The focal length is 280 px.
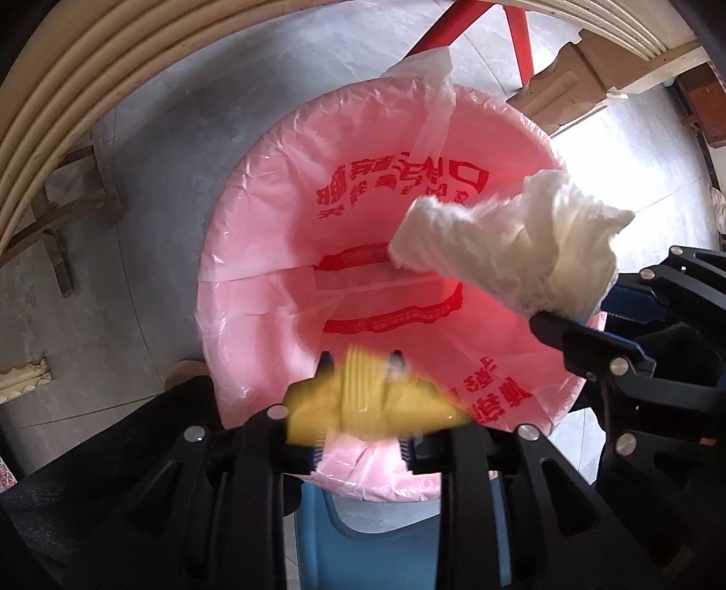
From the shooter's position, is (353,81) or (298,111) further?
(353,81)

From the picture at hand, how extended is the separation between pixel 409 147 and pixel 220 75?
0.458 metres

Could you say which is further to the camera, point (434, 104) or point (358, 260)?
point (358, 260)

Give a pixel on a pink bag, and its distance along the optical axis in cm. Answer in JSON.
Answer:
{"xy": [272, 236], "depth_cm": 17.2}

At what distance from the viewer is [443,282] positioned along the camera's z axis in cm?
36.0

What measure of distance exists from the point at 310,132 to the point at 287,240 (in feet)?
0.308

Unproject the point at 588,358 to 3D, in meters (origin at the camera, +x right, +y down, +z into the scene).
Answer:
(0.083, 0.024, 0.076)

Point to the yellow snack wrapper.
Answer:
(363, 403)

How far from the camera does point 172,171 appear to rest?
35.9 centimetres

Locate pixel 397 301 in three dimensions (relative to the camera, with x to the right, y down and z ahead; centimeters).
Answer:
(4.6, 1.2, 36.7)

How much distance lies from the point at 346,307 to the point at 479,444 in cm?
31.6

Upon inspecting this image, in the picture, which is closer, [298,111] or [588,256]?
[588,256]

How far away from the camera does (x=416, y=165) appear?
0.661 feet

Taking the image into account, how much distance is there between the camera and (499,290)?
10.7 cm

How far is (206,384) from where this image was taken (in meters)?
0.274

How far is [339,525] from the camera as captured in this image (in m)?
0.245

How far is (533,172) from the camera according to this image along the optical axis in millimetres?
151

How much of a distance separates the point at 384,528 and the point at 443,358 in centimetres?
35.3

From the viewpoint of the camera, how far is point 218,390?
12.1 centimetres
